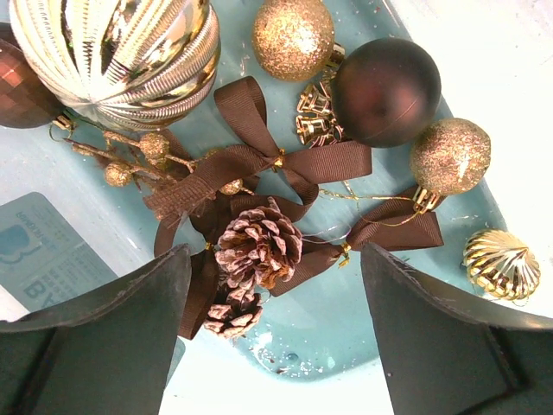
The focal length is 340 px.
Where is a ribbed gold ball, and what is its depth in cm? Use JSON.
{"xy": [121, 52], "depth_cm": 11.7}
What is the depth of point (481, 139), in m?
0.155
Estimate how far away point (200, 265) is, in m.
0.184
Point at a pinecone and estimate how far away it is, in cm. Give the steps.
Pixel: (259, 246)
Edge pixels: (223, 269), (296, 229)
Apparent span = sqrt((296 - 223)^2 + (269 - 229)^2) = 83 px
Actual span: about 4.3 cm
Distance = focal length * actual span / apparent span = 340 * 4.3 / 83 = 17.6 cm
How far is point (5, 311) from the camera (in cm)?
14.2
